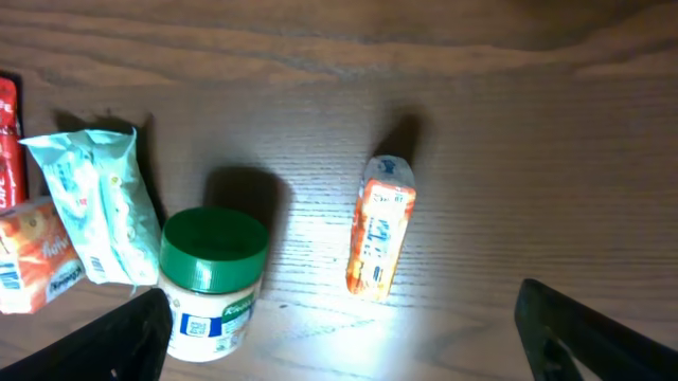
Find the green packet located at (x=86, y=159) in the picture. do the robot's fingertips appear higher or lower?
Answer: The robot's fingertips are lower in the picture.
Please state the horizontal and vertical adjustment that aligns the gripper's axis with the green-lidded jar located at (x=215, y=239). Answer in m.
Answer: In the gripper's own frame, pointing the fingers straight at the green-lidded jar located at (x=215, y=239) calls for a shift of 0.075 m left and 0.046 m down.
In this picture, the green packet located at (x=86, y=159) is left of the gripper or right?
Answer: Left for the green packet located at (x=86, y=159).
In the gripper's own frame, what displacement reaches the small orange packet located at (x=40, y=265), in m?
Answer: It's 0.213 m left, 0.080 m down and 0.126 m forward in the gripper's frame.
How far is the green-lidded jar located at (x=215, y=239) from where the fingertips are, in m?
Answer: Looks like 0.139 m.
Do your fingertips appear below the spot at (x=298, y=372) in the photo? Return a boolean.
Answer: False.
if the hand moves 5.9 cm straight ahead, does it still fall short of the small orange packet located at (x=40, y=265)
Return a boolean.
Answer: true
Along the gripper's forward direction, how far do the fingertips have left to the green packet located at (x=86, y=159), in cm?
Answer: Around 14.7 cm forward.
